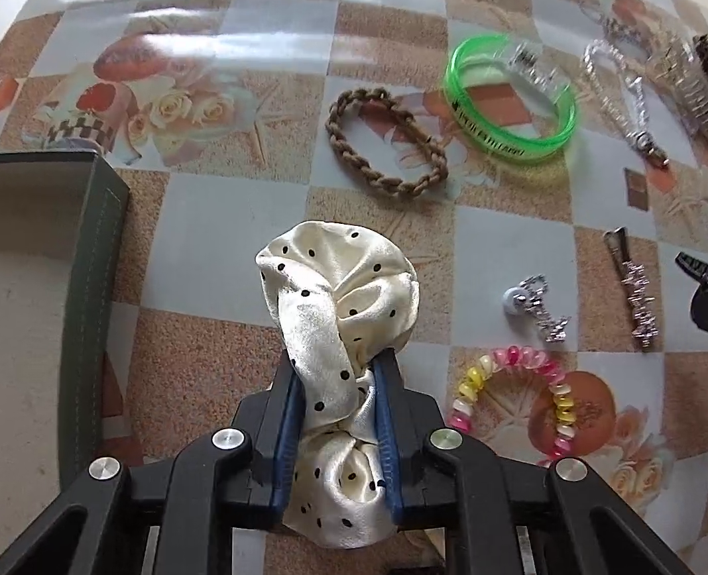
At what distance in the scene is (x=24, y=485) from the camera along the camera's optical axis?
130 mm

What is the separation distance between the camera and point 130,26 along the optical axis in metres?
0.188

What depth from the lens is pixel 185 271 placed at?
0.164 m

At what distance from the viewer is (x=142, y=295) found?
0.526ft

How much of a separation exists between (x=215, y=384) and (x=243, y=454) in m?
0.086

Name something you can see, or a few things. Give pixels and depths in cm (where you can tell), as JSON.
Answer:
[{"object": "green bangle", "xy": [510, 99]}, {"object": "cream polka-dot scrunchie", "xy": [341, 294], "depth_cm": 12.5}]

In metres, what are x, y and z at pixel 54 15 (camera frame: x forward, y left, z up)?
(0.185, 0.216, 0.192)

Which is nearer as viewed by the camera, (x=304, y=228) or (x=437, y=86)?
(x=304, y=228)

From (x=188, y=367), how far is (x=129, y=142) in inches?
4.56

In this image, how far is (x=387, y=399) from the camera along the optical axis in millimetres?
100

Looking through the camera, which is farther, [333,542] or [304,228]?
[304,228]

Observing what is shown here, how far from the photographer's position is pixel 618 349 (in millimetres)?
176

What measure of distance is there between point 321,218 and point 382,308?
0.222 feet

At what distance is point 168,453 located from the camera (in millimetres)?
149

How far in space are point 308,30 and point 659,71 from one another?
0.885ft

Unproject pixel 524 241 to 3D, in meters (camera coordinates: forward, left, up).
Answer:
(0.182, -0.081, 0.021)

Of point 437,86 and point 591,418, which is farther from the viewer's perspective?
point 437,86

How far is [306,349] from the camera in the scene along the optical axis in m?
0.109
